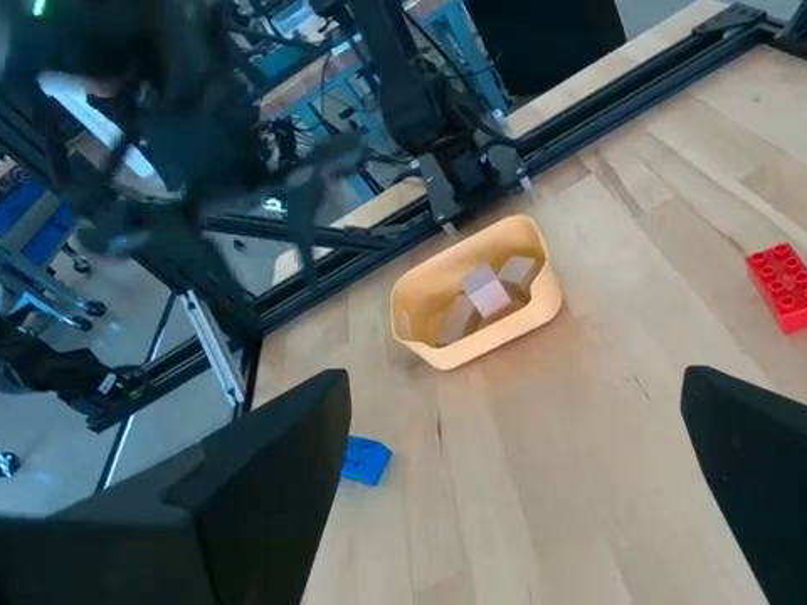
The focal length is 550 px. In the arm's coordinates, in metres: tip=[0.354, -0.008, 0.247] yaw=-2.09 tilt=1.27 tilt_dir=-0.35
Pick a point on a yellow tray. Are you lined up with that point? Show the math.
Yellow tray: at (476, 303)
Going straight down, the gripper lands: below the picture
Offset right in the picture ≈ -0.115 m
Offset up in the picture ≈ 0.287 m
Picture right, in the arm's axes = (cos(yaw), sin(yaw)) = (cos(-2.09), sin(-2.09)) = (-0.496, -0.868)
Picture up, in the arm's axes = (-sin(yaw), cos(yaw)) = (0.868, -0.496)
Move = offset right × picture right + offset up × picture up = -0.115 × (-0.496, -0.868) + 0.287 × (0.868, -0.496) = (0.306, -0.043) m
New position = tip + move = (0.354, -0.008) + (0.306, -0.043) = (0.660, -0.051) m
Distance to move = √(0.306² + (-0.043)²) = 0.309 m
Lined up (within 0.02 m)? 0.309 ≥ 0.02, so no
